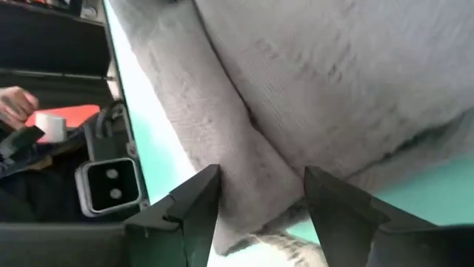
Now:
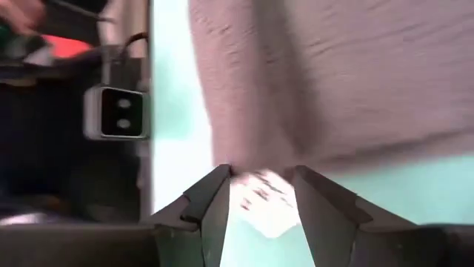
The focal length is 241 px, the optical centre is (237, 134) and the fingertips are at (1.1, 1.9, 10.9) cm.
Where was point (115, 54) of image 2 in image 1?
[95, 128]
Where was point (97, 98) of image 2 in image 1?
[85, 176]
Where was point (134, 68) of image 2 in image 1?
[120, 134]
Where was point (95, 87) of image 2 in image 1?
[82, 166]
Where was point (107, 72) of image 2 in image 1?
[90, 148]
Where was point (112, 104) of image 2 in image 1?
[101, 177]
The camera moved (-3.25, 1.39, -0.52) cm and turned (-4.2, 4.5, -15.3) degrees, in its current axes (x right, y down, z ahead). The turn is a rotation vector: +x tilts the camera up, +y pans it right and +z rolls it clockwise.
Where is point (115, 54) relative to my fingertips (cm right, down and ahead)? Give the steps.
In image 1: (95, 128)
Lens distortion: small
Without the rotation = (95, 128) rotated by (4.2, -4.5, 15.3) degrees = (76, 67)
Disparity in x = 76 - 115 = -39 px
Pixels from centre = 76 - 237 = -161 px
Depth = (focal length × move right - pixels from centre × move ahead) / disparity = (241 × (-3.25) - (-161) × (-0.52)) / (-39) = (-783.25 - 83.72) / (-39) = -866.97 / (-39) = 22.2 cm
Right of the camera ≈ -11.4 cm
Down from the camera ≈ -7.4 cm
From the fingertips = (right, down, depth) - fingertips = (-11.4, -7.4, 22.2) - (1.1, 1.9, 10.9) = (-12.5, -9.3, 11.3) cm
Would the fingertips close on that exact spot? no
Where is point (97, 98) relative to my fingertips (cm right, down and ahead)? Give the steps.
In image 1: (85, 176)
Lens distortion: small
Without the rotation = (85, 176) rotated by (4.2, -4.5, 15.3) degrees = (54, 114)
Disparity in x = 54 - 97 = -43 px
Pixels from centre = 54 - 237 = -183 px
Depth = (focal length × move right - pixels from centre × move ahead) / disparity = (241 × (-3.25) - (-183) × (-0.52)) / (-43) = (-783.25 - 95.16) / (-43) = -878.41 / (-43) = 20.4 cm
Right of the camera ≈ -12.0 cm
Down from the camera ≈ -3.1 cm
From the fingertips = (right, down, depth) - fingertips = (-12.0, -3.1, 20.4) - (1.1, 1.9, 10.9) = (-13.1, -5.0, 9.5) cm
Would the fingertips close on that exact spot? no
